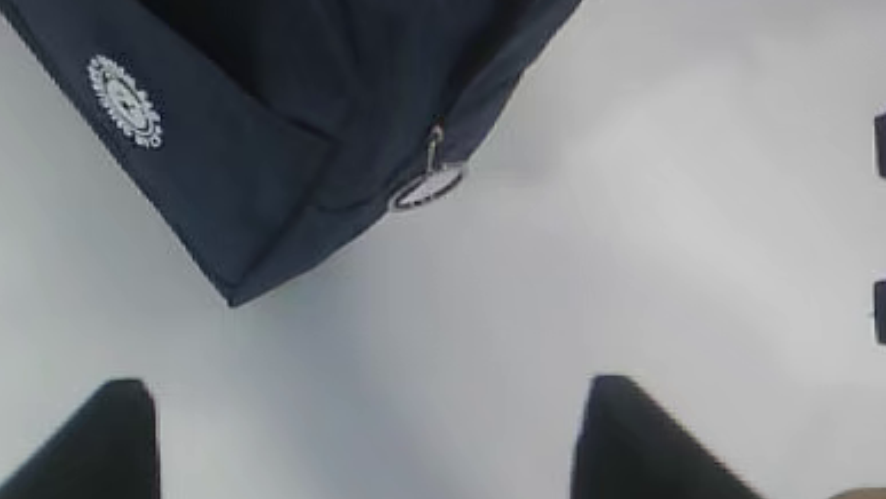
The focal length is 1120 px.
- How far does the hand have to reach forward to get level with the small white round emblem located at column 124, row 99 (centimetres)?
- 20.7 cm more.
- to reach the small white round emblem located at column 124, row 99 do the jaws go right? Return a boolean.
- False
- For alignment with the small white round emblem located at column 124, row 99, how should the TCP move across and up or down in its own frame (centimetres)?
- It's 6.8 cm to the left and 2.6 cm down in the gripper's frame.
